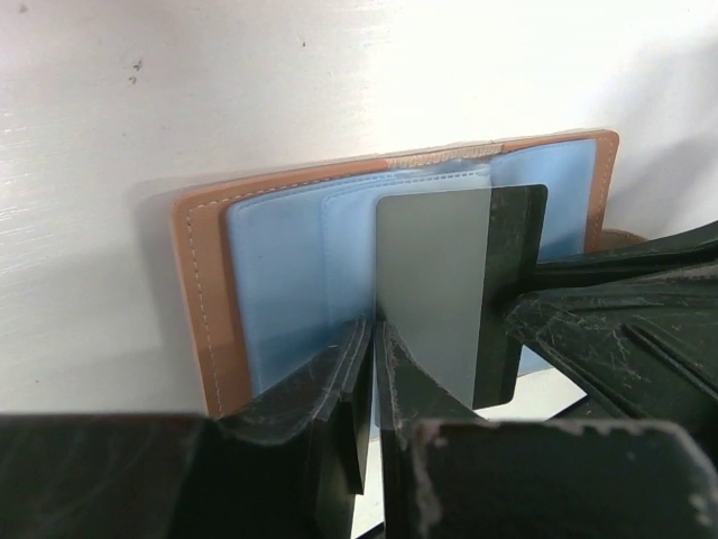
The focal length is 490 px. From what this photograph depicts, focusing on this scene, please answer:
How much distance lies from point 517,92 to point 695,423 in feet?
0.367

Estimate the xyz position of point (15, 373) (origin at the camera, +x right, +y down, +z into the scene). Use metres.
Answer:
(-0.077, 0.023, 0.113)

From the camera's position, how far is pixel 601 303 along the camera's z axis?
14.0 cm

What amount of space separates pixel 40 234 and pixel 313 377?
0.210 ft

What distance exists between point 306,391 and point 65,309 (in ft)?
0.205

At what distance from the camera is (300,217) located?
0.423ft

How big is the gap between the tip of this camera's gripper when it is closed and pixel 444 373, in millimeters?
39

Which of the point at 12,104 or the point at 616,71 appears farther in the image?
the point at 616,71

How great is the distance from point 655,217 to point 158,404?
217 mm

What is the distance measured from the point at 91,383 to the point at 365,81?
101 mm

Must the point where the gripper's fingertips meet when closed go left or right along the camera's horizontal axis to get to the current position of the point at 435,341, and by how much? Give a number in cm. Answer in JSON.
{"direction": "right", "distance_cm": 2.2}

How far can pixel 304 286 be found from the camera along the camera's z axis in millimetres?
137

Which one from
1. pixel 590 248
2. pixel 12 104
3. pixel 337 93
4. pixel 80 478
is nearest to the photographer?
pixel 80 478

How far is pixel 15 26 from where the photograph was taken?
0.089 meters

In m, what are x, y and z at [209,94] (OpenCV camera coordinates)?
(-0.032, -0.038, 0.108)

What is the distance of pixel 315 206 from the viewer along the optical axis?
130mm

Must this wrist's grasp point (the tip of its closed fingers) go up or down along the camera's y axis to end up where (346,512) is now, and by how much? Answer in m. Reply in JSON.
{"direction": "down", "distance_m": 0.036}

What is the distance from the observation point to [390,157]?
0.136 meters

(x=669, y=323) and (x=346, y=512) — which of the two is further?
(x=669, y=323)

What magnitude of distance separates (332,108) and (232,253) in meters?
0.044

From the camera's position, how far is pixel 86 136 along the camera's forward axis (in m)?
0.101

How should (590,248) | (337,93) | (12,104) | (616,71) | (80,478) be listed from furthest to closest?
(590,248), (616,71), (337,93), (12,104), (80,478)

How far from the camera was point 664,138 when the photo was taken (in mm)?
195

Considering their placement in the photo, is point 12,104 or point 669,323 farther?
point 669,323

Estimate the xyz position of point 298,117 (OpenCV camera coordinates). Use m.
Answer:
(-0.014, -0.037, 0.119)

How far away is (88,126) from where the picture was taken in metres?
0.100

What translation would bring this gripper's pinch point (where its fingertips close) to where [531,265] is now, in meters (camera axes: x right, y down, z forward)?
(0.057, -0.020, 0.019)
